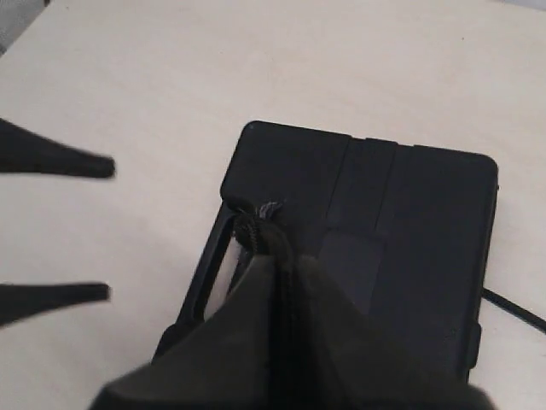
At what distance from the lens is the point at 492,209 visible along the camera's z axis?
0.314 metres

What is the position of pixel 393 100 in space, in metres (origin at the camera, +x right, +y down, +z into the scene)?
(0.127, -0.090, 0.438)

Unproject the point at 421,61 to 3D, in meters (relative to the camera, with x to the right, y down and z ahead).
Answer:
(0.159, -0.135, 0.451)

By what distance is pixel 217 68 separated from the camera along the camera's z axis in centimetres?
52.0

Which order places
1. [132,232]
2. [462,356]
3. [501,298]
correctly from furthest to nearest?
[132,232] > [501,298] > [462,356]

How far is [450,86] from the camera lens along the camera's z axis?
429 millimetres

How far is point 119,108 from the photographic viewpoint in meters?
0.531

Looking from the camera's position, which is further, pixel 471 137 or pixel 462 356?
pixel 471 137

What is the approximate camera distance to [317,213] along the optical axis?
0.330 metres

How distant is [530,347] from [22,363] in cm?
44.7

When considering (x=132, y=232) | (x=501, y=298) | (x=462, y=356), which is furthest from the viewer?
(x=132, y=232)

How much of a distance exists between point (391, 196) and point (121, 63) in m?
0.417

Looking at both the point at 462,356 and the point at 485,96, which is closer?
the point at 462,356

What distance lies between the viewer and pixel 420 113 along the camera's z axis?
1.392 ft

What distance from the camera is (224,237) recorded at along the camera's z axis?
0.379 m

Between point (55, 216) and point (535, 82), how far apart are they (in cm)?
52.0

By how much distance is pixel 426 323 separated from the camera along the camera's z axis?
0.274 metres

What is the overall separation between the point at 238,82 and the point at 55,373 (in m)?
0.357

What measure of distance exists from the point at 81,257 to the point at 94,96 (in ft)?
0.725

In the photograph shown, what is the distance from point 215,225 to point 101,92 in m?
0.287

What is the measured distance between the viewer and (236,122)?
1.562ft

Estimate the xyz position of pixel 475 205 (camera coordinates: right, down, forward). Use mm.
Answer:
(146, 13, 304)
